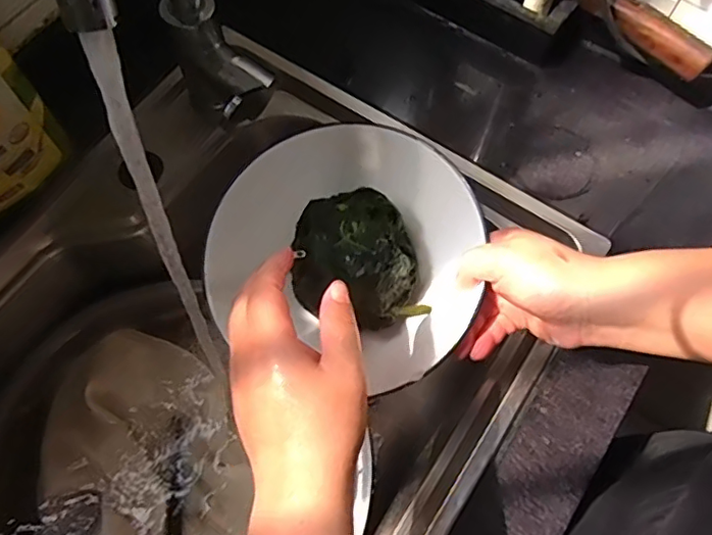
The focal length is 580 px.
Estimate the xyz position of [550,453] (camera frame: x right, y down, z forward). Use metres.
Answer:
(0.144, 0.138, 0.434)

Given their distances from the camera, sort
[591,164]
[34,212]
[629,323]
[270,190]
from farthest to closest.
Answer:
1. [34,212]
2. [591,164]
3. [270,190]
4. [629,323]

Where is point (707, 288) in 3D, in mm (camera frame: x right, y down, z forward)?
(192, 11, 319)

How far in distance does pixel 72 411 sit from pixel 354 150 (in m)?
0.343

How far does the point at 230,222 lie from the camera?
41.7 centimetres

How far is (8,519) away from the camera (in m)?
0.491

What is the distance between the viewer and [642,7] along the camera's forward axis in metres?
0.509

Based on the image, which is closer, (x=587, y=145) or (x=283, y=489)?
(x=283, y=489)

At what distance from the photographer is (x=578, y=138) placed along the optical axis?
1.781 feet

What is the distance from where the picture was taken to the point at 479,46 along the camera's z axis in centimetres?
59.4

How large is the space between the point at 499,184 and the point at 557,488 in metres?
0.252

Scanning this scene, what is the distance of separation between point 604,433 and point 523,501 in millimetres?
81

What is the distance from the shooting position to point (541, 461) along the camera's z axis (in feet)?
1.418

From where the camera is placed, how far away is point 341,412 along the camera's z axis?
0.930ft

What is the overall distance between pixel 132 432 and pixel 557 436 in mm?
360

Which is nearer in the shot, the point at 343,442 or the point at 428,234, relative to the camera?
the point at 343,442

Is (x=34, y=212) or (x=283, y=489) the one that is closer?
(x=283, y=489)

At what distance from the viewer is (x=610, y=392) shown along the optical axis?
1.480 ft

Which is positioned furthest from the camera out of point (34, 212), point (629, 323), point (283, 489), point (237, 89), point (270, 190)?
point (34, 212)

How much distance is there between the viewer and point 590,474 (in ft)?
1.405

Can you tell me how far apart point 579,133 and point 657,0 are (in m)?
0.133

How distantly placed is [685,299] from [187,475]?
41.1cm

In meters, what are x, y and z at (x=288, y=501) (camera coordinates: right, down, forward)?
(-0.031, 0.107, 0.266)
